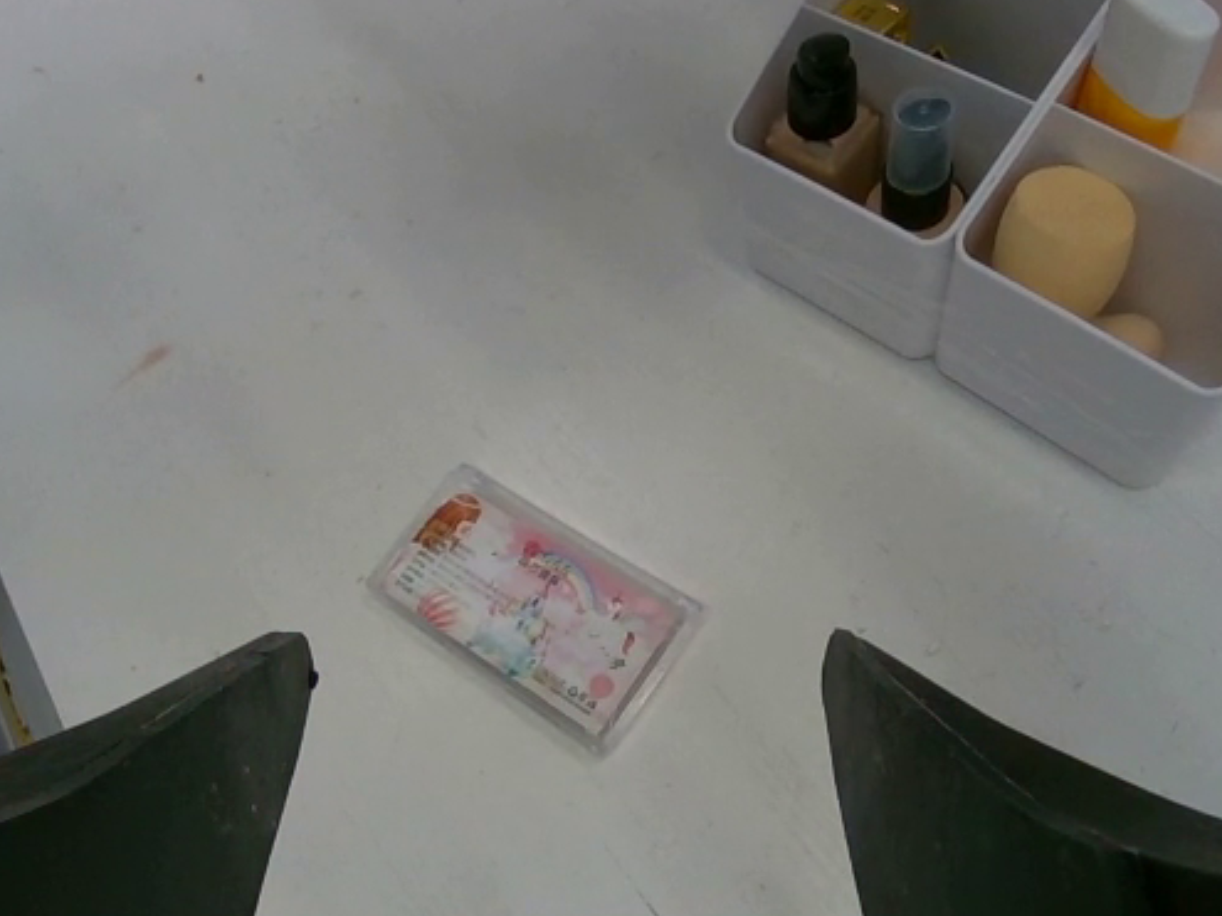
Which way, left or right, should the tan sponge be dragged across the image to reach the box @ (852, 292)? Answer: left
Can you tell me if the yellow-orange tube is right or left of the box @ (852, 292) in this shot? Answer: right
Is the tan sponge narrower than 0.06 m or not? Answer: yes
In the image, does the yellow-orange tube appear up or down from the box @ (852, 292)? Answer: up
